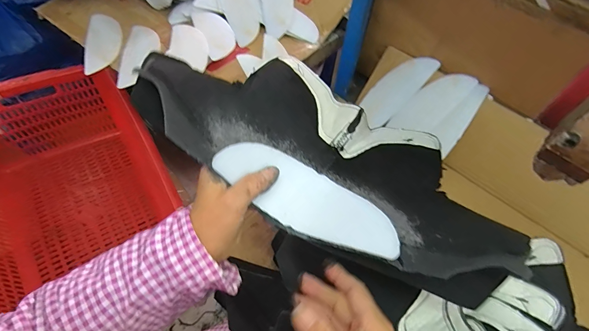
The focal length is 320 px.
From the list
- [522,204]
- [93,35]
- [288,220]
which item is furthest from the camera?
[93,35]

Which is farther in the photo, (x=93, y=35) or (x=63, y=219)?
(x=63, y=219)

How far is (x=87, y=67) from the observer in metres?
0.58

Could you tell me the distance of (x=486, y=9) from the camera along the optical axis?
470 millimetres

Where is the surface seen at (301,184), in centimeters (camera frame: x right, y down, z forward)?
(0.7, 1.9, 32.5)

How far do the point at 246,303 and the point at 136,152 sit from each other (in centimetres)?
73.1

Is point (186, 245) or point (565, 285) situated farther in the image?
point (565, 285)

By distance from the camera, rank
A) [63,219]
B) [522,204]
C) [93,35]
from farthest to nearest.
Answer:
[63,219]
[93,35]
[522,204]

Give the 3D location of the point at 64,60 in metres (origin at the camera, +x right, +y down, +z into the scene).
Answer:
(-0.632, -0.288, 0.888)

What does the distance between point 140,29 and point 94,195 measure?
1.647 ft

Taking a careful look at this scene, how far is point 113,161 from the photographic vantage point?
98.1cm

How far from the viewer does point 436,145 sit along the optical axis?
38.7 cm

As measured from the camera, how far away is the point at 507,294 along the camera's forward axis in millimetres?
372

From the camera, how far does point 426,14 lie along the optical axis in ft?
1.74

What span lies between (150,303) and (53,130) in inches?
34.33

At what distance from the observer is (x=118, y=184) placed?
977 mm

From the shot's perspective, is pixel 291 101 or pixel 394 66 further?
pixel 394 66

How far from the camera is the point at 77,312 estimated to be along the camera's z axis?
279 millimetres

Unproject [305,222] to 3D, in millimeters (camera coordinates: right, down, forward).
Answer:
(11, 55, 312)

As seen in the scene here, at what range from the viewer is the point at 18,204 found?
2.810ft

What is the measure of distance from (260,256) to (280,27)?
1.505 ft

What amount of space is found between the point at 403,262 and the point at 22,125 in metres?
1.01

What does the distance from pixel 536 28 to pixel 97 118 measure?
109.3 cm
